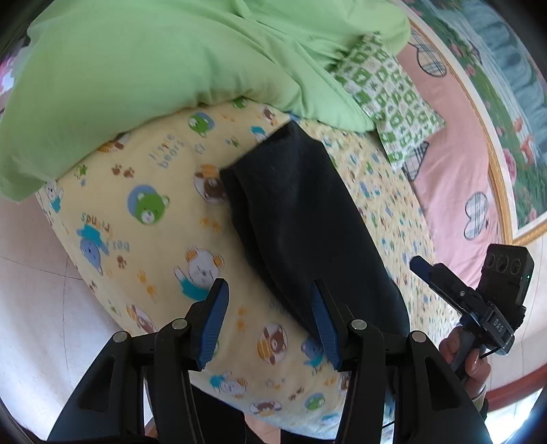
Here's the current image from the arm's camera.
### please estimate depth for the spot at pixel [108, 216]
10.3 cm.

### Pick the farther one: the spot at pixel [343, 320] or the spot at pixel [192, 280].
The spot at pixel [192, 280].

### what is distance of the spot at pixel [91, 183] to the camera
9.9 cm.

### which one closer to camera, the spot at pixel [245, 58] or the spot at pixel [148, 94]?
The spot at pixel [148, 94].

